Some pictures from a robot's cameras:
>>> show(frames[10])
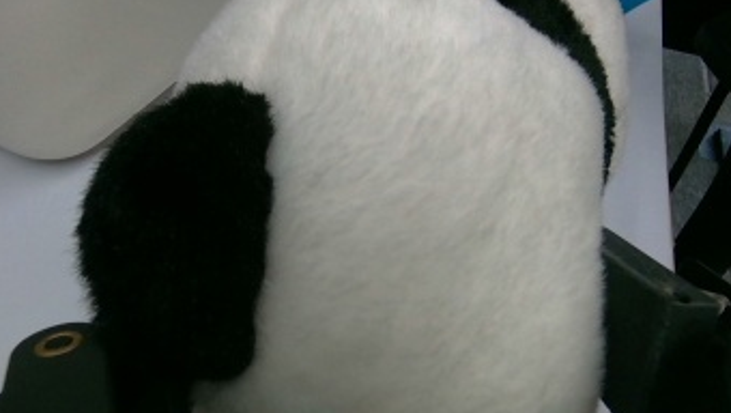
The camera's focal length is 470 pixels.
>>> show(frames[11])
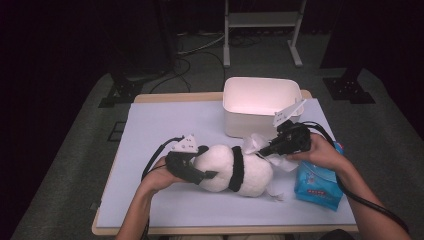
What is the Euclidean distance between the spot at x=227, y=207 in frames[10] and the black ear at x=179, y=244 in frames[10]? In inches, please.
0.3 inches
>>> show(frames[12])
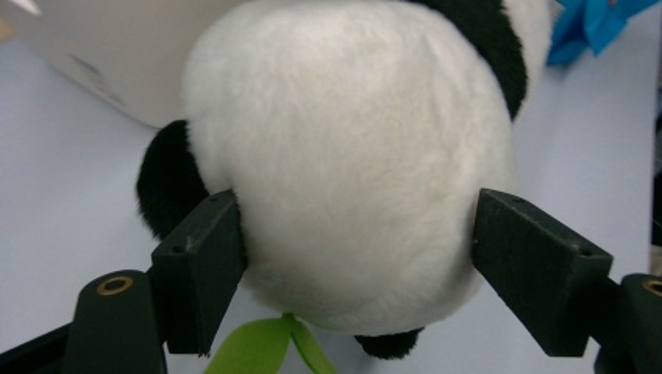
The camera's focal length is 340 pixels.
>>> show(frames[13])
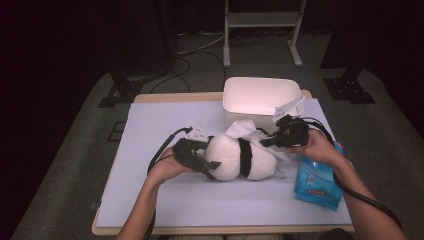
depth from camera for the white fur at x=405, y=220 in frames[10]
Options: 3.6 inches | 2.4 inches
2.4 inches
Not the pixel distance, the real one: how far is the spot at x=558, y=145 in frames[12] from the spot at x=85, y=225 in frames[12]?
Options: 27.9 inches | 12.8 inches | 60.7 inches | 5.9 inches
12.8 inches
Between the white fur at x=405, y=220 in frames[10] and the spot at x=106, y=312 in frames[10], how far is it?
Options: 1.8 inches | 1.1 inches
1.8 inches
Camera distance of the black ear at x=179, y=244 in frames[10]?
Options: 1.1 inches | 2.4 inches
2.4 inches
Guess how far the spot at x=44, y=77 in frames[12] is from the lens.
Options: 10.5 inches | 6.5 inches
10.5 inches
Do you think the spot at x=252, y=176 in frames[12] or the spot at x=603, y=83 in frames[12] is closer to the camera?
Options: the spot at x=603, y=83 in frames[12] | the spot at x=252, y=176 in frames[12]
the spot at x=252, y=176 in frames[12]
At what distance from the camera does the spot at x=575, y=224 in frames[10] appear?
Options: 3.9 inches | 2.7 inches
2.7 inches
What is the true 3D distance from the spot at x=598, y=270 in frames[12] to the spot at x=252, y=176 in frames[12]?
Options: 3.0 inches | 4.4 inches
3.0 inches
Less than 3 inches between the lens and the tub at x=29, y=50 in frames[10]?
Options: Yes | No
No
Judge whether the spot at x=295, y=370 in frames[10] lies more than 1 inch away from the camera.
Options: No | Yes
Yes
